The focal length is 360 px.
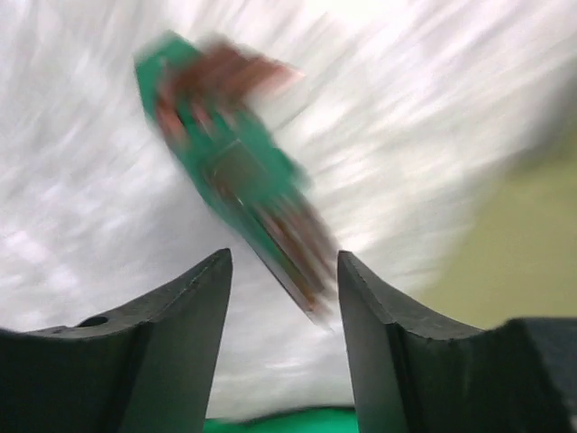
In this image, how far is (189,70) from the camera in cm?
13.6

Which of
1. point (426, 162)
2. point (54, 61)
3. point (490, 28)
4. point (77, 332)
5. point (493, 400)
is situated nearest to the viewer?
point (493, 400)

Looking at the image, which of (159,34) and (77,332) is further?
(159,34)

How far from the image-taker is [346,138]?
0.634ft

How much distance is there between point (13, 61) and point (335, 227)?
0.179 meters

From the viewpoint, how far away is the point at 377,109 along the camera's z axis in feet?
0.617

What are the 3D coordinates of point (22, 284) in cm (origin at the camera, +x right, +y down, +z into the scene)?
(-16.1, 4.1, 20.6)

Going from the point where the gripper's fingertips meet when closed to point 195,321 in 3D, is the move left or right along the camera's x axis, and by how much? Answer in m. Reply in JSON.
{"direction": "left", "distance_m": 0.022}

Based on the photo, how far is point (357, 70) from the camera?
0.579ft

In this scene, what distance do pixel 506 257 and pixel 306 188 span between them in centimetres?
11.3

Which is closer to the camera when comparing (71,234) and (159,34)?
(159,34)

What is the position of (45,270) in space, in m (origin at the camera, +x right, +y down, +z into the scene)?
(-0.145, 0.032, 0.203)

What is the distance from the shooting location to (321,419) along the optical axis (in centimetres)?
30.4

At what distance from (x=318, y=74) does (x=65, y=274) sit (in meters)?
0.183

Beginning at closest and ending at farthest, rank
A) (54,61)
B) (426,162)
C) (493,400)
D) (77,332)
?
(493,400) → (77,332) → (54,61) → (426,162)

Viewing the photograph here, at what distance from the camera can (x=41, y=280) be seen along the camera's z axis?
0.206 m

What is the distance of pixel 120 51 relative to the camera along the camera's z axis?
0.513 feet

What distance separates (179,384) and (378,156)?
0.158 metres

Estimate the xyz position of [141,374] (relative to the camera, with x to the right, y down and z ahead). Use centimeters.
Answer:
(-2.8, 2.9, 6.4)

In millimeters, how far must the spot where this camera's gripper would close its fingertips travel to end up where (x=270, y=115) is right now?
76

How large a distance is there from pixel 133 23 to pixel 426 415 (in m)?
0.175

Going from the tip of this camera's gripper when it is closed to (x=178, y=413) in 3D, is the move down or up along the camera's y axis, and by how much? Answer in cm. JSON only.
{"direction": "down", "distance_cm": 2.9}

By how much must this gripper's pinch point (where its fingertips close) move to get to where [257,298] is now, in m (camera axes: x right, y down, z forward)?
(-0.021, 0.038, 0.090)

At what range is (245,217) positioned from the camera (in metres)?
0.150

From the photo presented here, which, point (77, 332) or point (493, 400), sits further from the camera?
point (77, 332)

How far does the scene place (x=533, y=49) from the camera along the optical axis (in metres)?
0.185

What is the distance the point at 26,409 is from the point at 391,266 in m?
0.225
